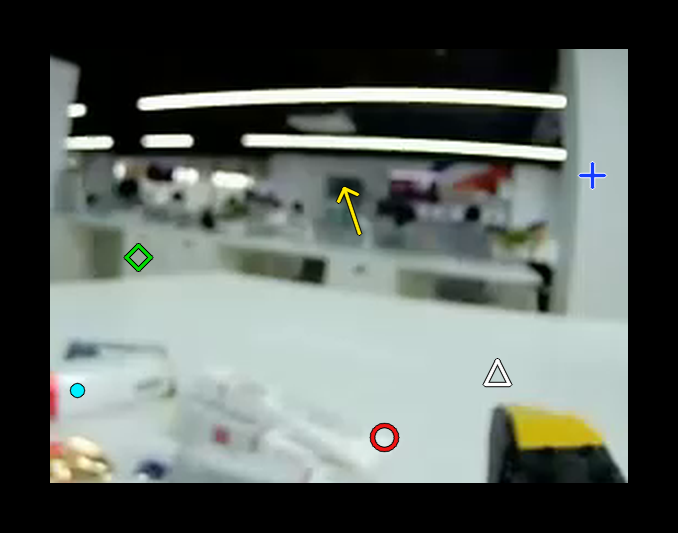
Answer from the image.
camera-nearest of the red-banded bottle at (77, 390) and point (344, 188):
The red-banded bottle at (77, 390).
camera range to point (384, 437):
0.39 m.
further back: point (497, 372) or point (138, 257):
Point (138, 257).
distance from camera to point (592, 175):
2.55 m.
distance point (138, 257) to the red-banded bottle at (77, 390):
3.10 m.
